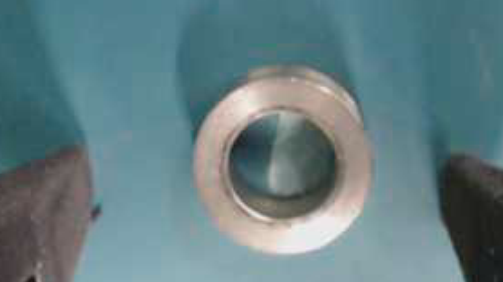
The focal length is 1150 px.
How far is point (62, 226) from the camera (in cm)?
13.7
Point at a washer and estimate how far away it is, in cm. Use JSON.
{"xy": [272, 225], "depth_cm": 12.8}
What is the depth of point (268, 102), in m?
0.12
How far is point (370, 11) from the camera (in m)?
0.13
